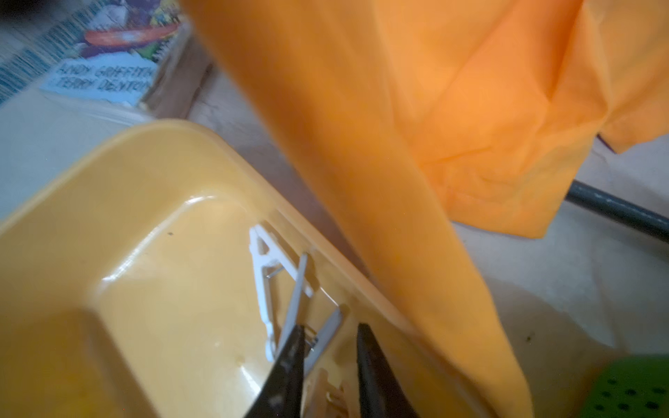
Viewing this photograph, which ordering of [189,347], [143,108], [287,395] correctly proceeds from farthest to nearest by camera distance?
[143,108]
[189,347]
[287,395]

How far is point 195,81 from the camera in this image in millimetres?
217

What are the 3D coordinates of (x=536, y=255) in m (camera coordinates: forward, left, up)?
(0.160, -0.140, -0.031)

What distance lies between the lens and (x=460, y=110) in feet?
0.49

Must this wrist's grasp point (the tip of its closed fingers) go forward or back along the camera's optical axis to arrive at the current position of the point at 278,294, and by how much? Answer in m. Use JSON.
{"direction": "forward", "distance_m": 0.056}

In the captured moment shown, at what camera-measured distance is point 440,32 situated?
0.13m

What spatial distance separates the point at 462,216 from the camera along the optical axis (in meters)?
0.15

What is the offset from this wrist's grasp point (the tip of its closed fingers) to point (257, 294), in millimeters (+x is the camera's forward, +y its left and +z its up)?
(60, 49, -3)

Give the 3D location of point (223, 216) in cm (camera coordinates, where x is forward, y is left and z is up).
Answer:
(17.2, 7.9, -0.7)

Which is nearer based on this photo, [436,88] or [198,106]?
[436,88]

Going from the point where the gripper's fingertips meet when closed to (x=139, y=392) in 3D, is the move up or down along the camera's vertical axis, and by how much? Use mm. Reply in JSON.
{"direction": "down", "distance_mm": 57}

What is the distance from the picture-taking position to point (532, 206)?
146 millimetres

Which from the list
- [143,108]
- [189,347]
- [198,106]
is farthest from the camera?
[198,106]

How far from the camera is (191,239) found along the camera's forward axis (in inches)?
6.65

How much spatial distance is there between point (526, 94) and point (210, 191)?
0.21 meters

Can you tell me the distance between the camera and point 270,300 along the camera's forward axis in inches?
5.87

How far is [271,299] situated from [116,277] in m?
0.11

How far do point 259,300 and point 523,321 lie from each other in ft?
0.55

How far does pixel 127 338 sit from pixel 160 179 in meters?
0.10

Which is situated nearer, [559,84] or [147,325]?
[559,84]

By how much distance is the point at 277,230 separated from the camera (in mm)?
161

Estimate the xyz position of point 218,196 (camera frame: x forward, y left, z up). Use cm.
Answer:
(17.5, 8.4, 0.7)

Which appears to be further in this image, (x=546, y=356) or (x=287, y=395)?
(x=546, y=356)

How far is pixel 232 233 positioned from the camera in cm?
16.8

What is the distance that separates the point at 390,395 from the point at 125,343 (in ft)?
0.59

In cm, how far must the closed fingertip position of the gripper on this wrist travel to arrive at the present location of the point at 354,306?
4.9

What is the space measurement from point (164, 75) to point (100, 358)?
196mm
